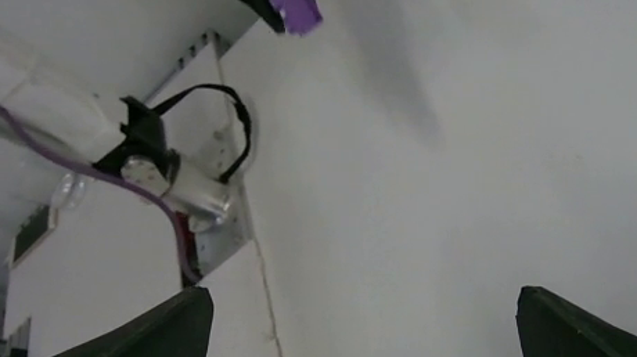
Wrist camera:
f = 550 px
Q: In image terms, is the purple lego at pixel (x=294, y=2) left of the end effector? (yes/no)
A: yes
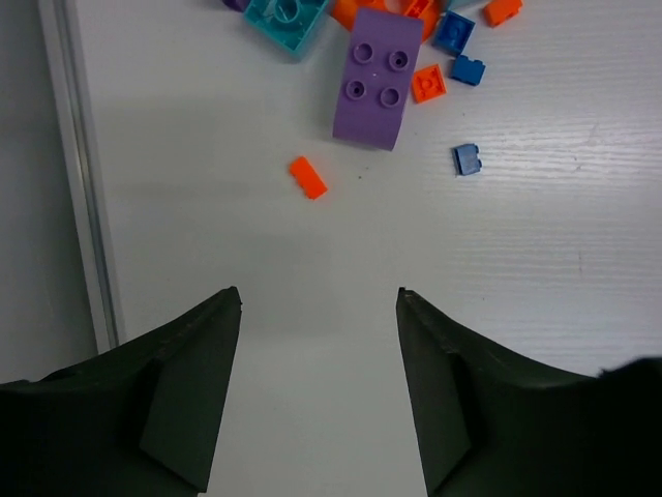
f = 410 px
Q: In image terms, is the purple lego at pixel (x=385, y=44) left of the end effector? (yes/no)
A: no
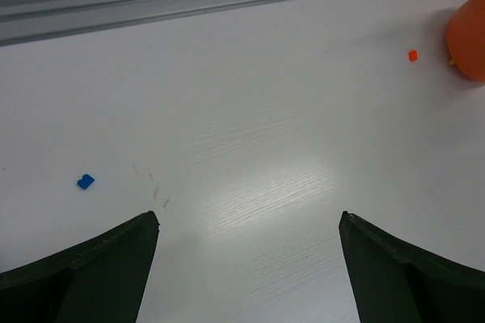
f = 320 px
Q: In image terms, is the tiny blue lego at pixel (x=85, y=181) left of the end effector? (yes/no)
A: yes
